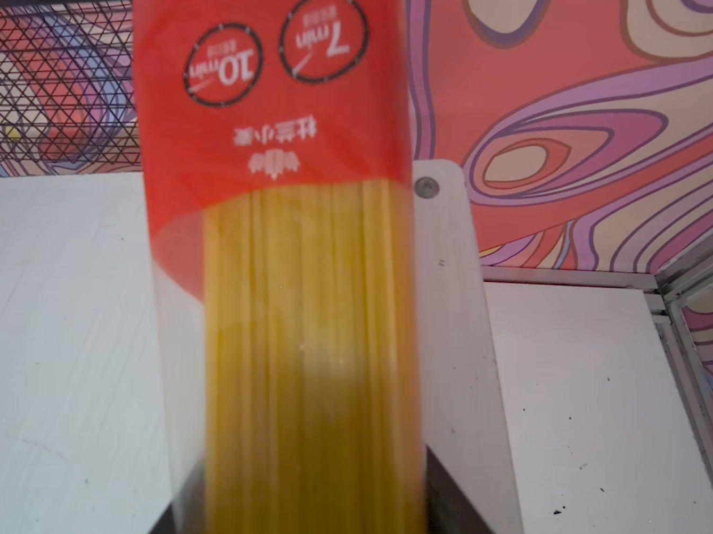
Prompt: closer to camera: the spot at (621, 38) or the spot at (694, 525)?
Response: The spot at (621, 38)

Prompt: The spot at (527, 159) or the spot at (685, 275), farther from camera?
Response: The spot at (685, 275)

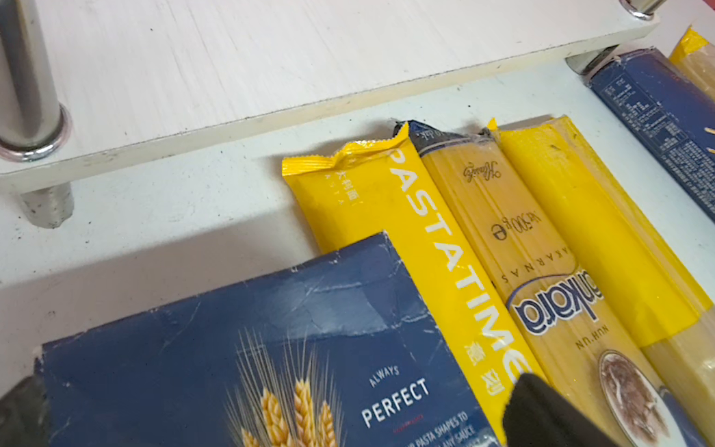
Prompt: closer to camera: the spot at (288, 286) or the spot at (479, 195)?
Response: The spot at (288, 286)

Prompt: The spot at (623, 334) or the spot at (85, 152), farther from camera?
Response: The spot at (623, 334)

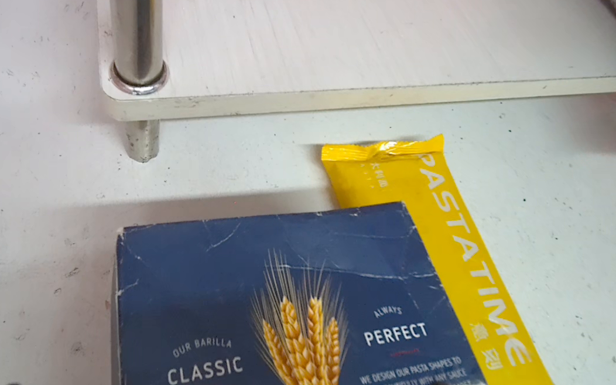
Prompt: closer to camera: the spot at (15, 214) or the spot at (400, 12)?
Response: The spot at (15, 214)

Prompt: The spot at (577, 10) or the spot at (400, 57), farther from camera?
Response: The spot at (577, 10)

